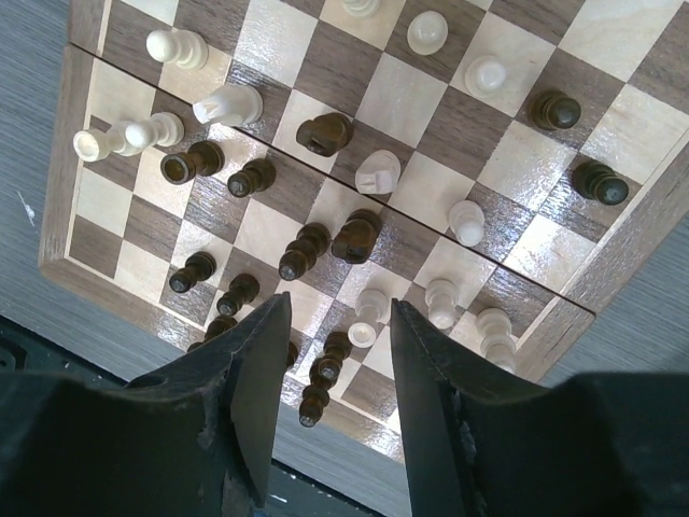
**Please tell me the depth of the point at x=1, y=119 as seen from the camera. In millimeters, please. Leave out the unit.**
252

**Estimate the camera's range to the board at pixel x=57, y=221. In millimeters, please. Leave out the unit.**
241

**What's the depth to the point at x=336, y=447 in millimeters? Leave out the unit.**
299

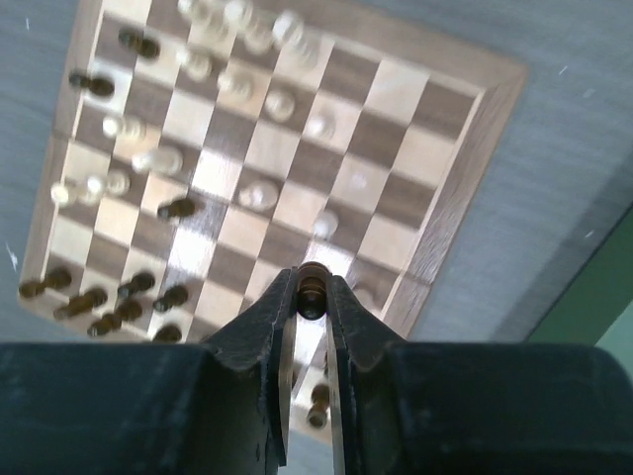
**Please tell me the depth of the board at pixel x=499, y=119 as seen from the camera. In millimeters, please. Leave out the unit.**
229

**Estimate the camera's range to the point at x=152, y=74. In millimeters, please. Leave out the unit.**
255

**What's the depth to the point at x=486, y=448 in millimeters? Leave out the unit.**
29

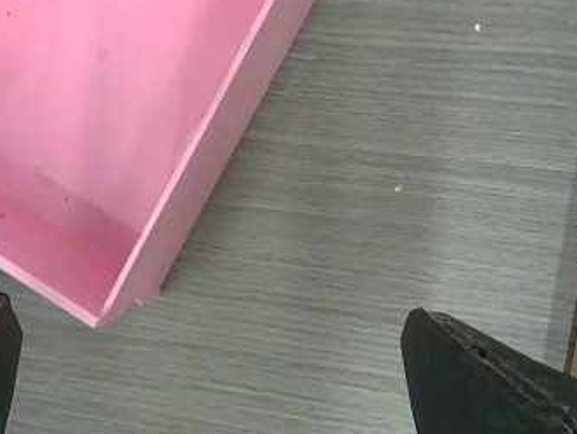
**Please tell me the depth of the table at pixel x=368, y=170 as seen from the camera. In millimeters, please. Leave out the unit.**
293

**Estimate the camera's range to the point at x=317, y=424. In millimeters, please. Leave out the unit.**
297

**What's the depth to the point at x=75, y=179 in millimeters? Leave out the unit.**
304

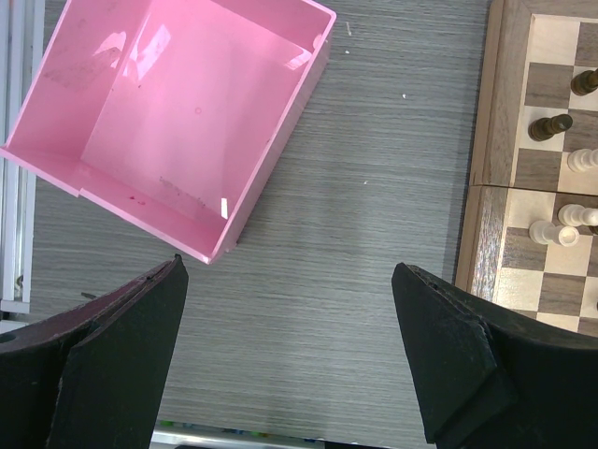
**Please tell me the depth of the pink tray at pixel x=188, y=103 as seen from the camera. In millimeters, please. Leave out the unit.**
286

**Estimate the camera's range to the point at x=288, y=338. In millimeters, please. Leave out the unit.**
299

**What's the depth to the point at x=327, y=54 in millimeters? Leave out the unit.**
257

